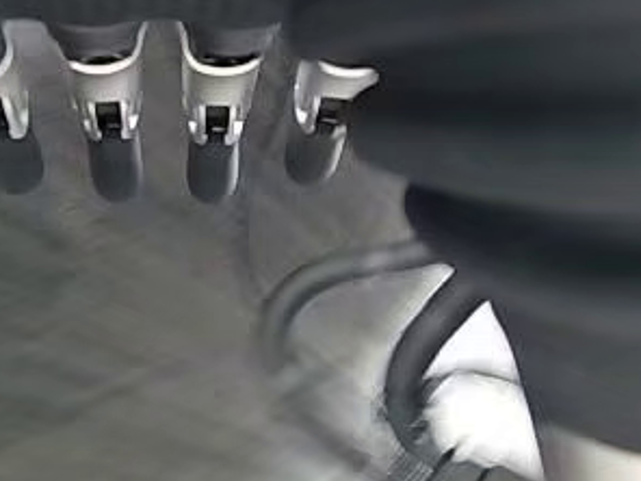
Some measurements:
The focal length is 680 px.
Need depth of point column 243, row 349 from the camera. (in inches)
40.2 in
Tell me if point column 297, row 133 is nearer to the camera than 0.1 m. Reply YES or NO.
NO
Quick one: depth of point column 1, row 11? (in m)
0.090 m
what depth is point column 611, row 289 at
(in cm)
7.2 cm
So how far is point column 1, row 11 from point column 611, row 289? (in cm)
8.5 cm
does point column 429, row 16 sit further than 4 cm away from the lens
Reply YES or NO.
YES
